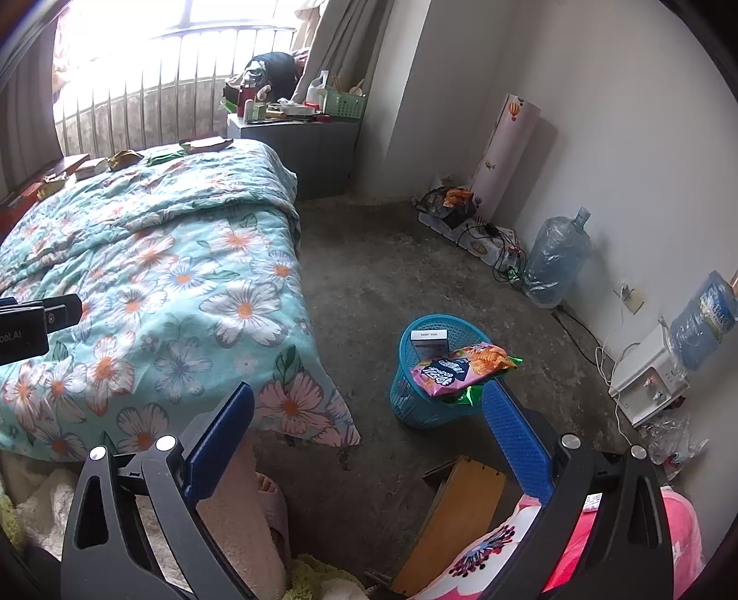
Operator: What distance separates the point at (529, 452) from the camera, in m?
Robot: Roughly 0.069 metres from the viewpoint.
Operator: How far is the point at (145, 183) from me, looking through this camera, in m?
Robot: 0.331 metres or so.
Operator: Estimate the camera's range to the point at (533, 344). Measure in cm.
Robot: About 100.0 centimetres.
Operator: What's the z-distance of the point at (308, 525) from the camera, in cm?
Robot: I'd estimate 48.6 centimetres.
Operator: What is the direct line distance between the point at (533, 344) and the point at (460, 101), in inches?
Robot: Around 50.4 inches, point to point.
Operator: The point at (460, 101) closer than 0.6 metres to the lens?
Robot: No.
